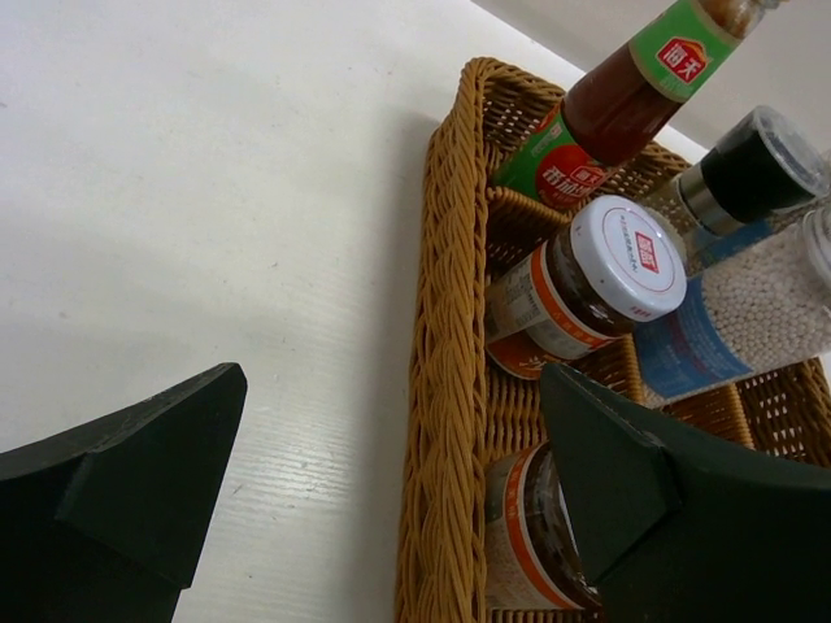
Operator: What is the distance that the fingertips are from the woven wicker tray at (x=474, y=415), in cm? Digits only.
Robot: 6.2
